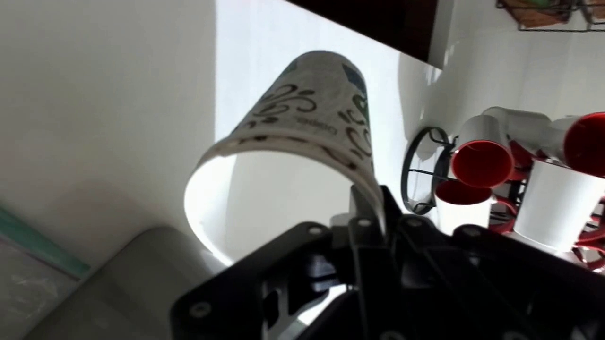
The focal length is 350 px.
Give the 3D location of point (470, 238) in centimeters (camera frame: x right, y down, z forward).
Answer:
(5.5, 2.3, 11.6)

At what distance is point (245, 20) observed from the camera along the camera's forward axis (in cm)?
37.3

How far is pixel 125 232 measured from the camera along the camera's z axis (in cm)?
33.4

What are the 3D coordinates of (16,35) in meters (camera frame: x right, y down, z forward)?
(-0.207, -0.098, 0.249)

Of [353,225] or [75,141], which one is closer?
[353,225]

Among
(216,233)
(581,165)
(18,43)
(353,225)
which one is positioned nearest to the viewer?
(353,225)

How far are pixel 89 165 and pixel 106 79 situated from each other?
0.246 ft

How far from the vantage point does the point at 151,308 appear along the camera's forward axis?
266mm

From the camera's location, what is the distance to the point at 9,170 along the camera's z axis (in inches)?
10.37

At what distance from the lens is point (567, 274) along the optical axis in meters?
0.098

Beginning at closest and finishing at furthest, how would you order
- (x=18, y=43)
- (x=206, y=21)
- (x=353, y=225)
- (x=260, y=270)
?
(x=260, y=270) < (x=353, y=225) < (x=18, y=43) < (x=206, y=21)

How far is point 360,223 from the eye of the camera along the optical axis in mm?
126

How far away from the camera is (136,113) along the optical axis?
12.52 inches

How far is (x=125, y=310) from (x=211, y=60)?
0.801 ft

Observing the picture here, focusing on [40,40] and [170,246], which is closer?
[40,40]

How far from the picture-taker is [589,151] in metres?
0.492

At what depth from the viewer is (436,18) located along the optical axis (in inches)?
27.59

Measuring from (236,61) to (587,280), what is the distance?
0.355m

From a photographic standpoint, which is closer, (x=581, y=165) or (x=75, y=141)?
(x=75, y=141)

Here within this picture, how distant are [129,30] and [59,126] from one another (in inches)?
3.91

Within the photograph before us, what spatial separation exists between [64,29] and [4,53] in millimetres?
43

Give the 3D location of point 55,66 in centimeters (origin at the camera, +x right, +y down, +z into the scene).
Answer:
(-19.4, -8.1, 26.9)

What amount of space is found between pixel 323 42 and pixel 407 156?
31.3 cm
